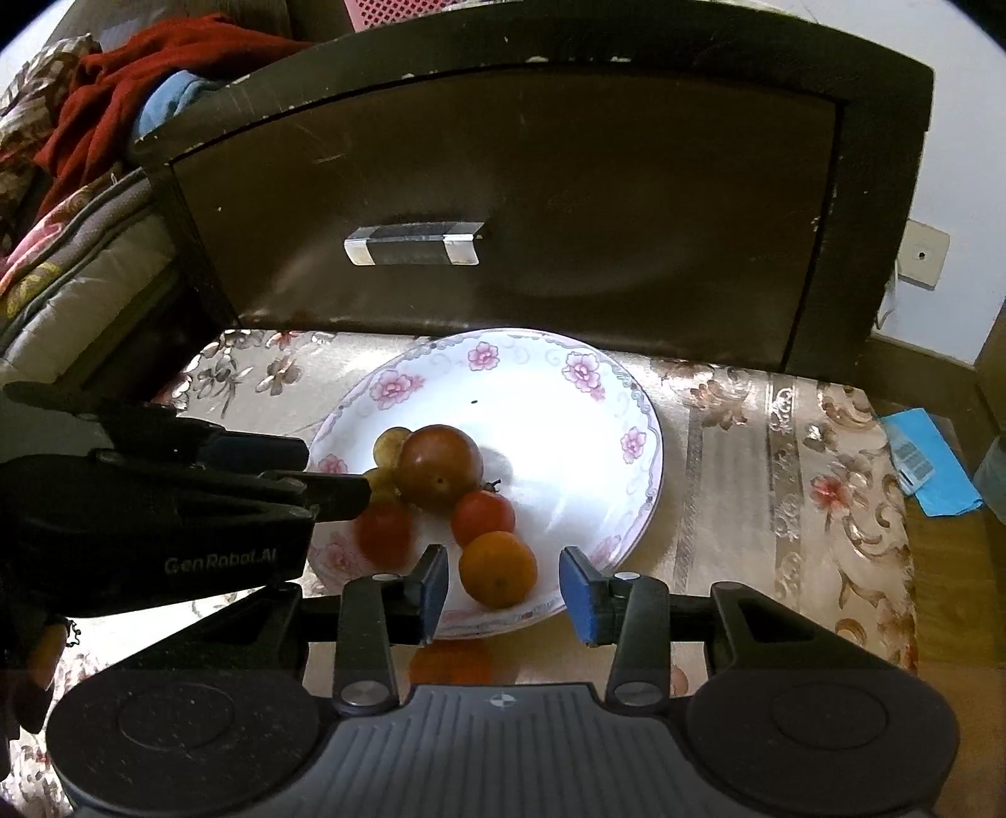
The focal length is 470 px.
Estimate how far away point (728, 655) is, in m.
0.06
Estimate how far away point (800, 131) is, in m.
0.14
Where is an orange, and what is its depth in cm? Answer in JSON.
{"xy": [498, 568], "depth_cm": 17.6}
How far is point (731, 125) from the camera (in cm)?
15.6
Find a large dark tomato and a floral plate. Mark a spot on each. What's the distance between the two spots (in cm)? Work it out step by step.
Large dark tomato: at (439, 464), depth ≈ 21.0 cm
Floral plate: at (635, 403), depth ≈ 22.2 cm
Difference in the image plane ≈ 9.9 cm
Depth difference = 22.2 - 21.0 = 1.2 cm
Total distance = √(difference in the image plane² + depth difference²) = √(9.9² + 1.2²) = 10.0 cm
